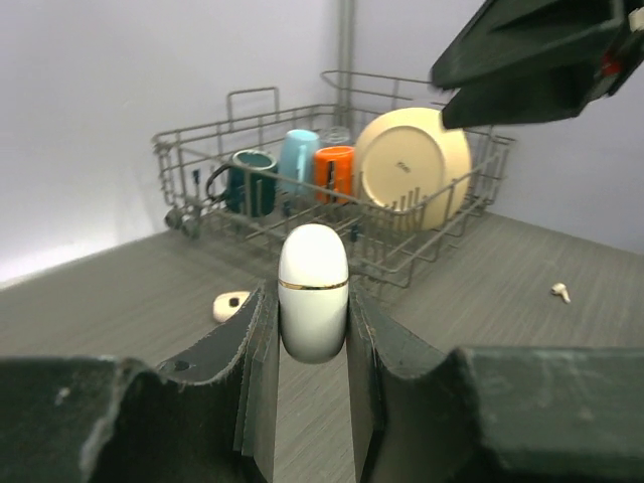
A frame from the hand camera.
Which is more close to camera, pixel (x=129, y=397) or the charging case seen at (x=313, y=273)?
pixel (x=129, y=397)
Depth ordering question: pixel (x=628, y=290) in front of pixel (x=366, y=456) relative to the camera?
no
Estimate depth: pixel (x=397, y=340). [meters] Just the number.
0.089
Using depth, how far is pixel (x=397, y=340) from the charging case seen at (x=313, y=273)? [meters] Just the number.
0.036
